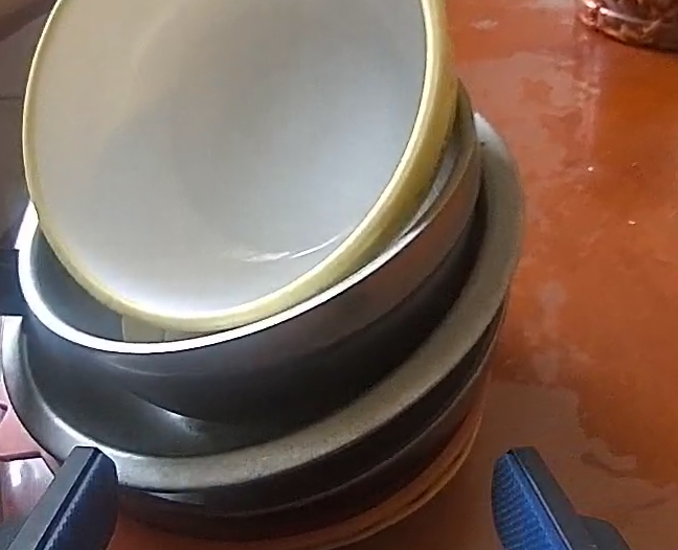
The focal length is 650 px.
Taking 20 cm as the threshold, is the steel bowl at 240,351 beyond it from the camera? (yes/no)
No.
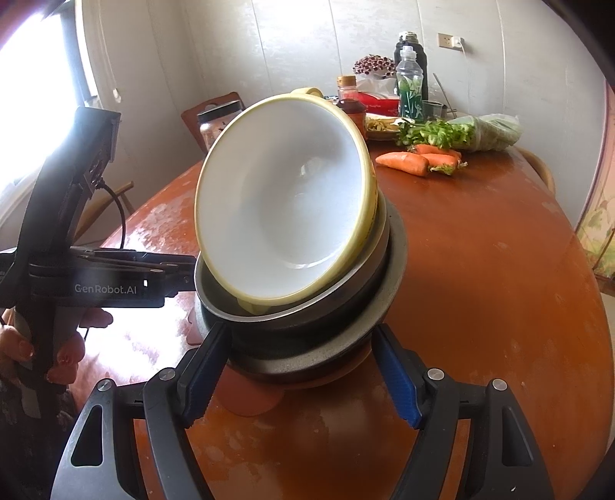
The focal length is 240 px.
Taking 7 cm as the threshold, is the yellow plastic bowl at 284,200 beyond it from the camera? (yes/no)
Yes.
